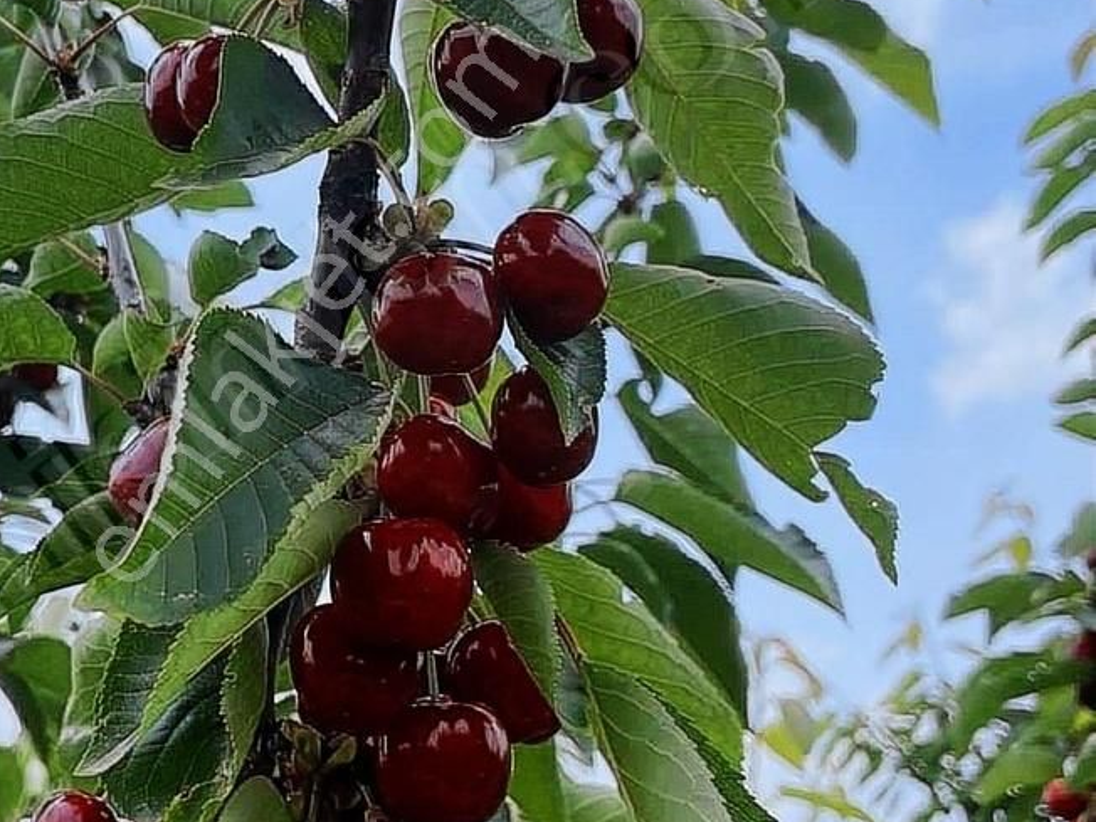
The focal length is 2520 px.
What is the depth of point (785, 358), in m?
0.40
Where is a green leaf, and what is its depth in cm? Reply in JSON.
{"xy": [752, 360], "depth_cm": 40.2}
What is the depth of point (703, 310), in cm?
40.1
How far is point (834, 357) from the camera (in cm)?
39.9
